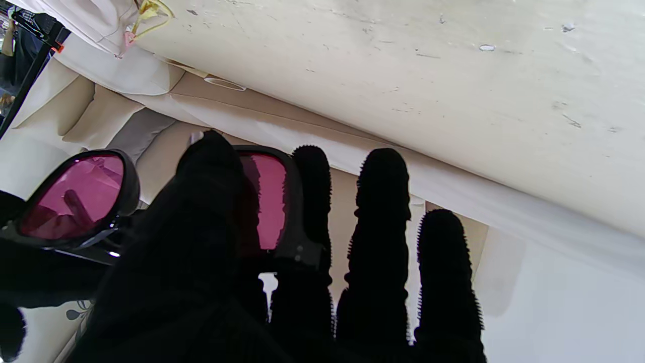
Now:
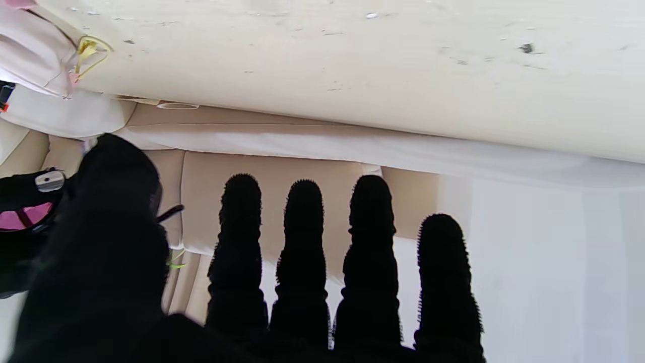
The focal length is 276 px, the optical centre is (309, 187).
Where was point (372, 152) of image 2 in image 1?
[419, 181]
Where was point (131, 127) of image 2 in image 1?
[175, 95]
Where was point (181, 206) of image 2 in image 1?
hidden
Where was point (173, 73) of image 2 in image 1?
[229, 53]
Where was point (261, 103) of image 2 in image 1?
[313, 102]
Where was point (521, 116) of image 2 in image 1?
[613, 192]
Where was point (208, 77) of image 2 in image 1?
[264, 65]
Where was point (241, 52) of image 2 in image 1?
[309, 49]
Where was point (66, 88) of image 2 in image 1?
[119, 47]
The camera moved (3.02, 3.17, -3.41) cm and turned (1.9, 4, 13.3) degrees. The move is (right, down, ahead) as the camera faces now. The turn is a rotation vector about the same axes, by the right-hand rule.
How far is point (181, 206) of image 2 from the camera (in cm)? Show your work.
Same point in image 1: hidden, so can't triangulate
Depth ≈ 55.2 cm
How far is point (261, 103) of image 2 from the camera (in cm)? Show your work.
Same point in image 1: (313, 102)
Lens distortion: small
Corrected for the turn = (313, 102) rotated by (-1.9, -4, -13.3) degrees = (275, 115)
Disparity in x = 275 − 261 = 14 px
Pixels from centre = 275 − 309 = -34 px
Depth = (focal length × move right − pixels from centre × move ahead) ÷ disparity = (276 × 3.02 − (-34) × (-3.41)) ÷ 14 = (833.52 − 115.94) ÷ 14 = 717.58 ÷ 14 = 51.3 cm
